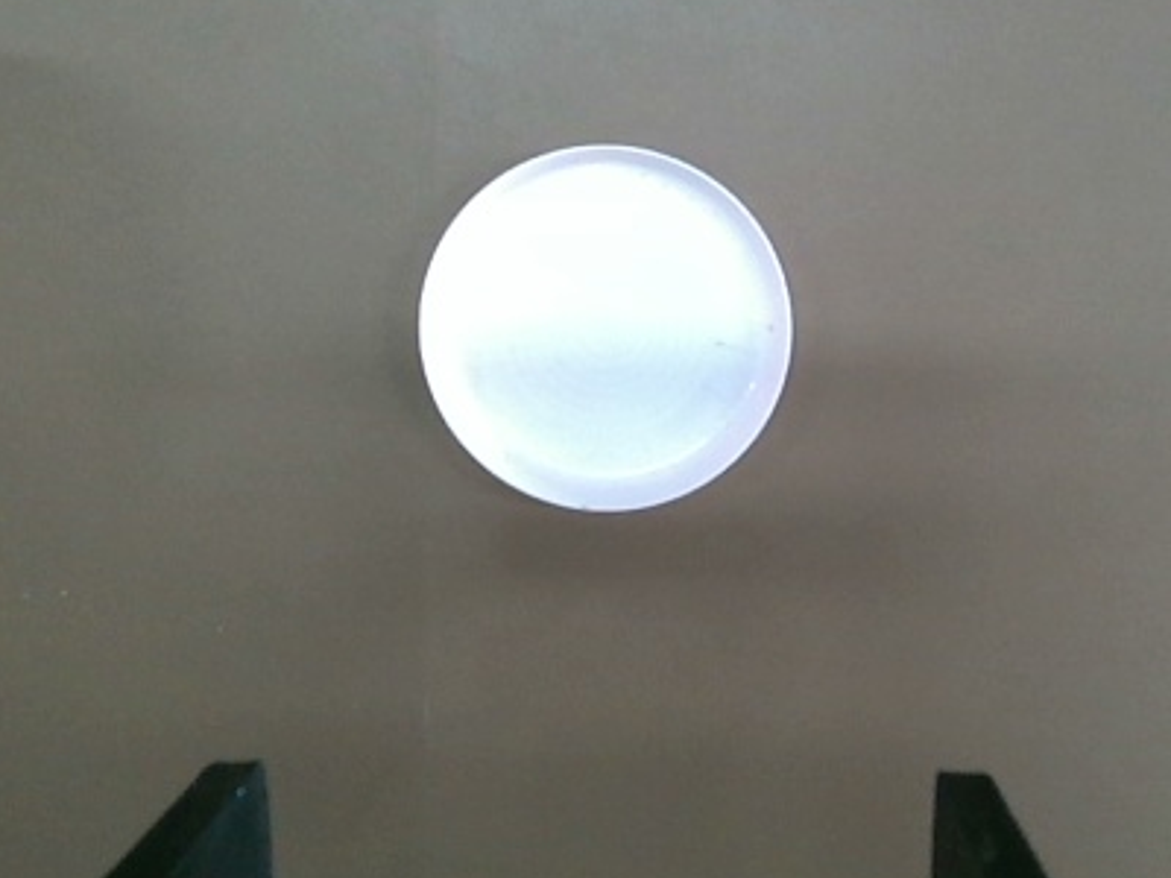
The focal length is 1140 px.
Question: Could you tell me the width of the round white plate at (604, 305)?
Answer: 185 mm.

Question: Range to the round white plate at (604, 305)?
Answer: 579 mm.

